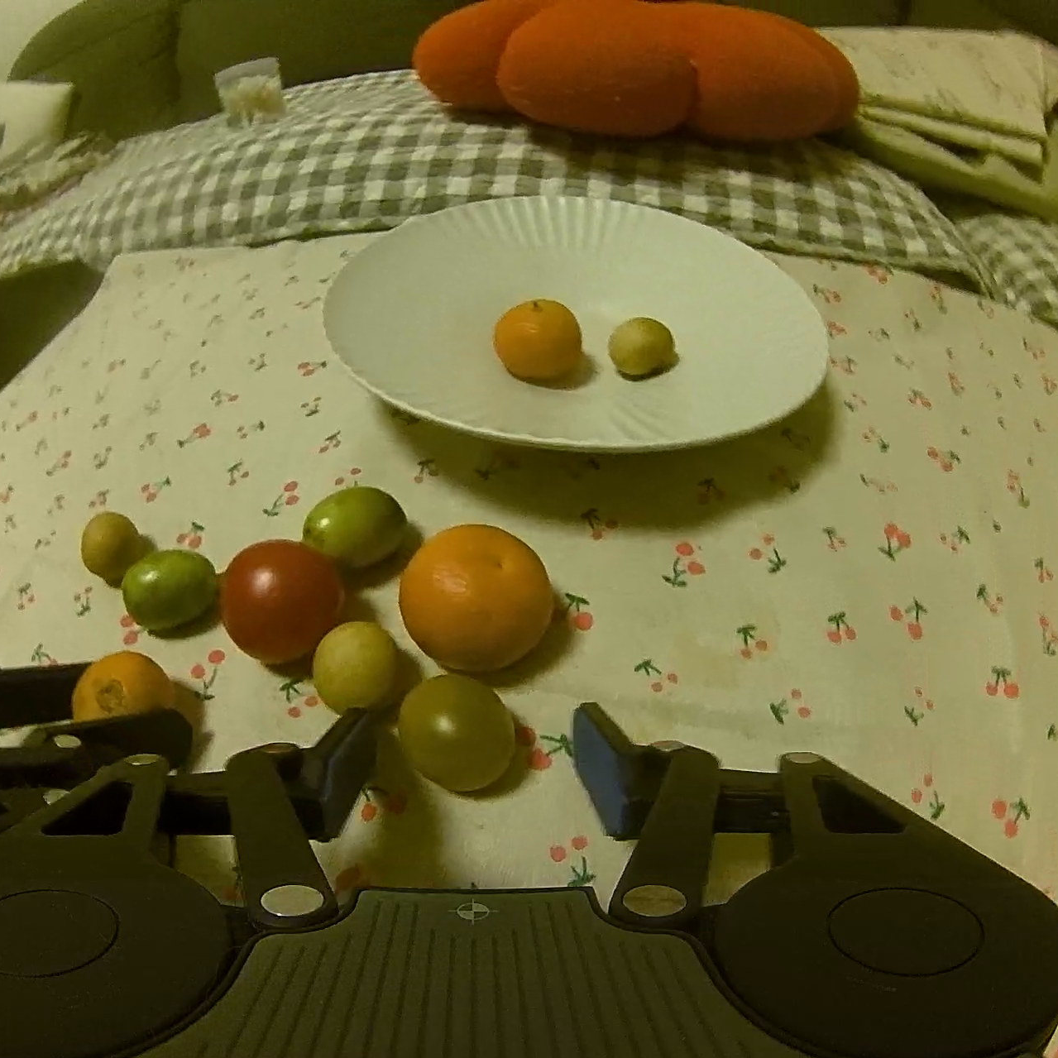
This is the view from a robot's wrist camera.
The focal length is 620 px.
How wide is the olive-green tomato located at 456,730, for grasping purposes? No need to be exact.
3 cm
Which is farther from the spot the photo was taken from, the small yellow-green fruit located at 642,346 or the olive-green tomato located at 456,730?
the small yellow-green fruit
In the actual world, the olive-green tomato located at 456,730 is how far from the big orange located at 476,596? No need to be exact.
3 cm
